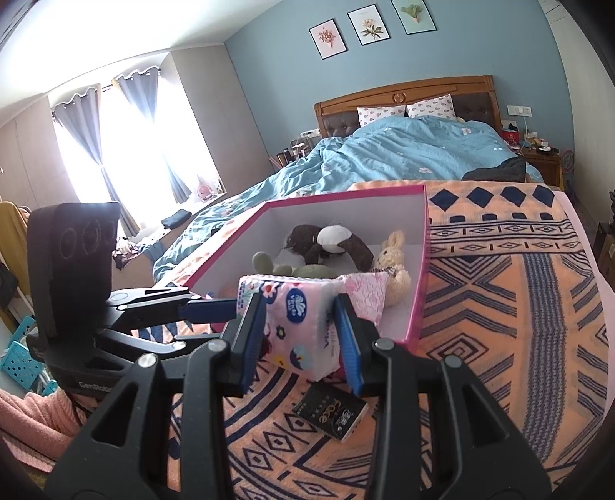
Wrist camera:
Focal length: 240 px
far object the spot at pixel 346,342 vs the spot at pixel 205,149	the spot at pixel 205,149
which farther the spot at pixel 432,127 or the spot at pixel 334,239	the spot at pixel 432,127
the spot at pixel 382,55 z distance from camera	150 cm
